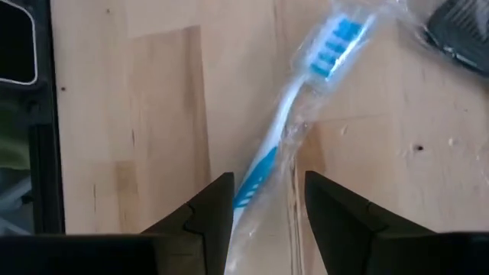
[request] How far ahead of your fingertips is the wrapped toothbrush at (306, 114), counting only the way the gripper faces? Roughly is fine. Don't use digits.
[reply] two centimetres
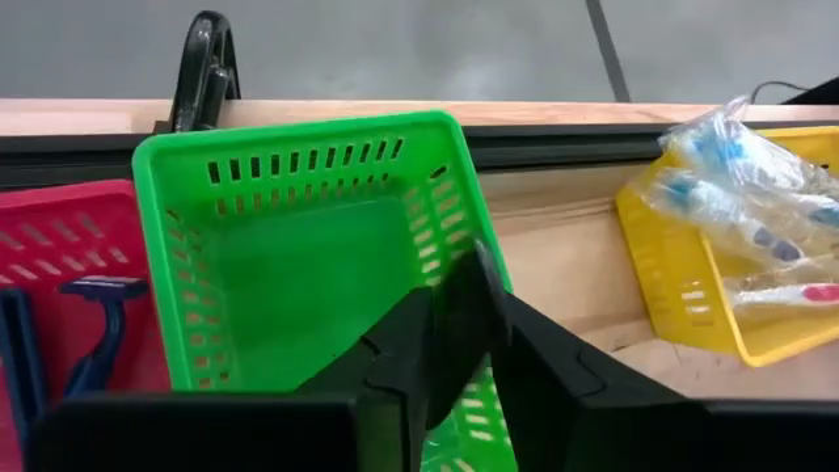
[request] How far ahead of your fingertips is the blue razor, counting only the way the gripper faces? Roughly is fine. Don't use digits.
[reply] four centimetres
